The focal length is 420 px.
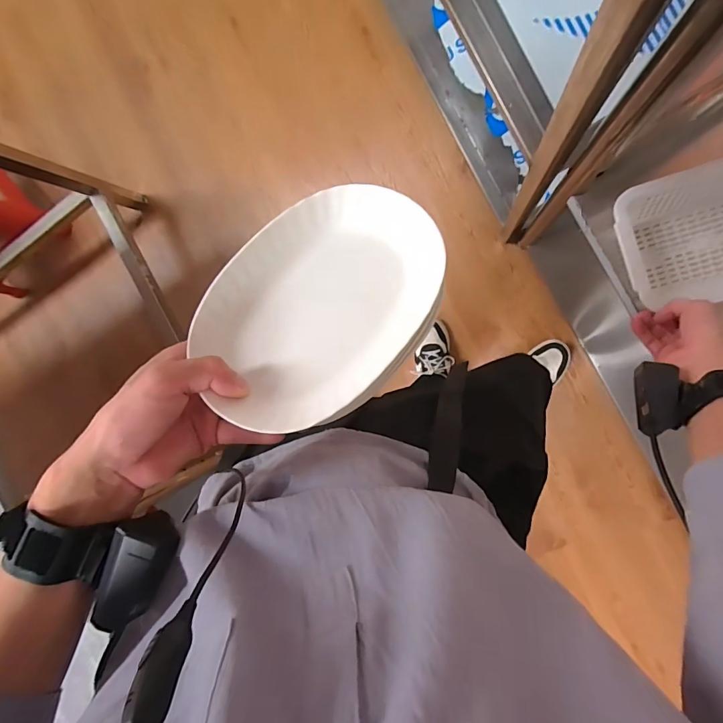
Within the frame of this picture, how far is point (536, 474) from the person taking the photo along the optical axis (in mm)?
458

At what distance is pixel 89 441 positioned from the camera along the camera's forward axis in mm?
245

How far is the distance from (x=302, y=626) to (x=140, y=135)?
1.63m

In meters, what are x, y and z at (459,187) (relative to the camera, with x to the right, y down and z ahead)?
(0.269, -0.476, 1.146)

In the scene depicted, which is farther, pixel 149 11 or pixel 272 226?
pixel 149 11

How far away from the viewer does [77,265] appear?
1521 mm

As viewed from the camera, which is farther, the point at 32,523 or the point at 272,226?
the point at 272,226

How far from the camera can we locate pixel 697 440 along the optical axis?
369 millimetres

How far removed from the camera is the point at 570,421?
45.41 inches

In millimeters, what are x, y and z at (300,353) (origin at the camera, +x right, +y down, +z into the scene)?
(-45, -6, 310)

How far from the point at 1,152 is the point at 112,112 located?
442 mm

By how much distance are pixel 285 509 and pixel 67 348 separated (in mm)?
1763

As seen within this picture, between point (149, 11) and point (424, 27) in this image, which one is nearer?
point (424, 27)

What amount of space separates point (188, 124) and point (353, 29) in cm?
57.8

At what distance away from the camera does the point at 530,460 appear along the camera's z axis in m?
0.46

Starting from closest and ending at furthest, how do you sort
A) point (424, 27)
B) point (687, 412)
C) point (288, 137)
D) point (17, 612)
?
point (17, 612), point (687, 412), point (424, 27), point (288, 137)

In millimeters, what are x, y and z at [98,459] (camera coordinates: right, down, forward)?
(-155, 58, 247)

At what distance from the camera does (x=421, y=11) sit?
3.353 ft

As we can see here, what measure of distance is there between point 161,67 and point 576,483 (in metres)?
1.78

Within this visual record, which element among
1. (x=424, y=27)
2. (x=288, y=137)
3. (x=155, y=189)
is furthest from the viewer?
(x=155, y=189)

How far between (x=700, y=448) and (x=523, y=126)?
1.534ft

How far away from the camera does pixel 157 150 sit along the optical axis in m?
1.37

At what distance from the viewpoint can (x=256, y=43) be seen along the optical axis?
1219 millimetres
